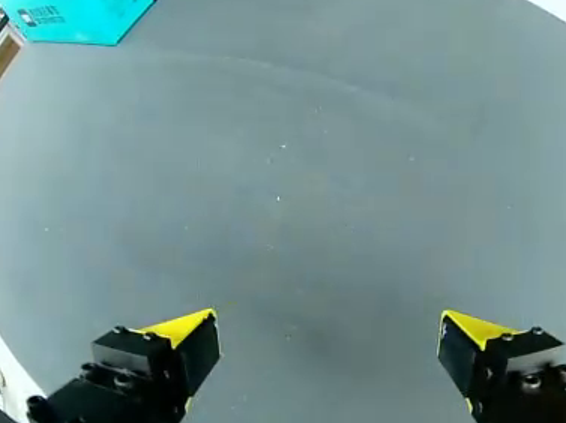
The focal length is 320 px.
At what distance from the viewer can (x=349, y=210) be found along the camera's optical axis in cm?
23.1

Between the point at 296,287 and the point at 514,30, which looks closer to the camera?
the point at 296,287

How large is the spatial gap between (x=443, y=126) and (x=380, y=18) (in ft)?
0.472

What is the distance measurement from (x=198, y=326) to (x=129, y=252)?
184 mm

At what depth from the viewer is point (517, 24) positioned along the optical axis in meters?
0.256

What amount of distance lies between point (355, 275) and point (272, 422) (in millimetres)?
130

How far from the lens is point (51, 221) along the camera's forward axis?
274 mm

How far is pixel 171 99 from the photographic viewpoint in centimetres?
28.5

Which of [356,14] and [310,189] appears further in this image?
[356,14]

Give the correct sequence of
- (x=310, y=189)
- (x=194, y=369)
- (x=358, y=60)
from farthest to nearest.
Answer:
(x=358, y=60)
(x=310, y=189)
(x=194, y=369)

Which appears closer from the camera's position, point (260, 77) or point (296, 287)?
point (296, 287)

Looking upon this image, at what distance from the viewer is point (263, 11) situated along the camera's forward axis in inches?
11.92

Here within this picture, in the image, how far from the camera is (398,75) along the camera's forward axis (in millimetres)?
255

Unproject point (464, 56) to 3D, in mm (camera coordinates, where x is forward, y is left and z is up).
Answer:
(252, -180, 157)

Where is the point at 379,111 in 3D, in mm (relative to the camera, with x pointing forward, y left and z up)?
(248, -80, 84)

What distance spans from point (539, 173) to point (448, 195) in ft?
0.332

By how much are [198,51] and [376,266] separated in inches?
10.79

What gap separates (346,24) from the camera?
0.921 feet

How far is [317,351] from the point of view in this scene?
0.683 feet

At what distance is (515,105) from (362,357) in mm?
266

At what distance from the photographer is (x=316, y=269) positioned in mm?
223

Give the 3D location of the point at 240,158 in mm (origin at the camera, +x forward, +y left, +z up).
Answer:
(256, 35, 43)

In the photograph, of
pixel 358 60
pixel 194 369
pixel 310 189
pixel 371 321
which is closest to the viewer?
pixel 194 369
